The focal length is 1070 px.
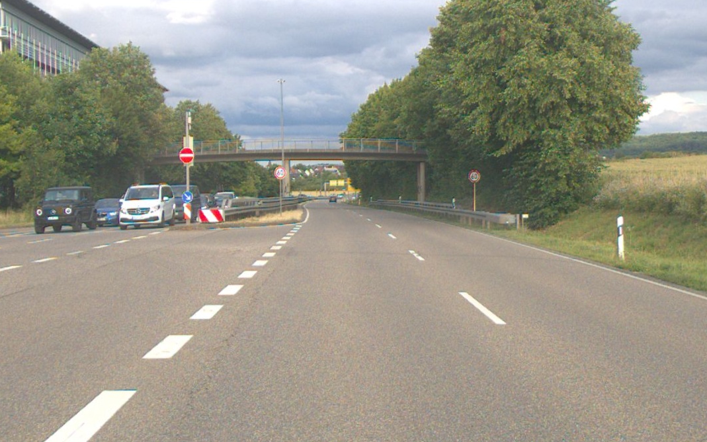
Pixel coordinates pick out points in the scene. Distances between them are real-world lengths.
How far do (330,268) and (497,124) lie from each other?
27.6 m

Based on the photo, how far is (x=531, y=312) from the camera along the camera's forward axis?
1400cm

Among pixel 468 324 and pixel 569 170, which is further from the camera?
pixel 569 170

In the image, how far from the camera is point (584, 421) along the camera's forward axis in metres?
7.29

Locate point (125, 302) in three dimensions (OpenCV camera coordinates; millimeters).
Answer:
(-3203, 1083, 15050)

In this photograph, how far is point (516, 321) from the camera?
42.5 feet

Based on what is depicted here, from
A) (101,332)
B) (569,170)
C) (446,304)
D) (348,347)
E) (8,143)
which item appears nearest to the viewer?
(348,347)

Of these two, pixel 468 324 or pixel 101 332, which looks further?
pixel 468 324

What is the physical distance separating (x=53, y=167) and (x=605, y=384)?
244ft

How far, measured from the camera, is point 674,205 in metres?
34.7

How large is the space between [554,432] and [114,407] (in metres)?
3.07

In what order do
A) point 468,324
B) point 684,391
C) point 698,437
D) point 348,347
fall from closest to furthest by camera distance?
point 698,437, point 684,391, point 348,347, point 468,324

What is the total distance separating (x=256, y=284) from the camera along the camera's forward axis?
58.2ft

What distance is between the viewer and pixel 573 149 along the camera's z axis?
151 ft

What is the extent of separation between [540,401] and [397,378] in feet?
4.36

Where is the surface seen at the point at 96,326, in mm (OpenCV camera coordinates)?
(-2918, 1137, 12179)

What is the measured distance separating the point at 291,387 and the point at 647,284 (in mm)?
11219

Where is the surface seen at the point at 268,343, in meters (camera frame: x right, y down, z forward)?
(-0.86, 1.18, 10.87)

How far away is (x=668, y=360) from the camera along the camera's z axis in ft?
32.5

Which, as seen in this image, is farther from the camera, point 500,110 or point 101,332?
point 500,110

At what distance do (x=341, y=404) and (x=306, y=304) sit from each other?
693 centimetres

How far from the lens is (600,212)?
42.5m

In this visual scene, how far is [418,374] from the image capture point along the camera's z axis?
8982mm
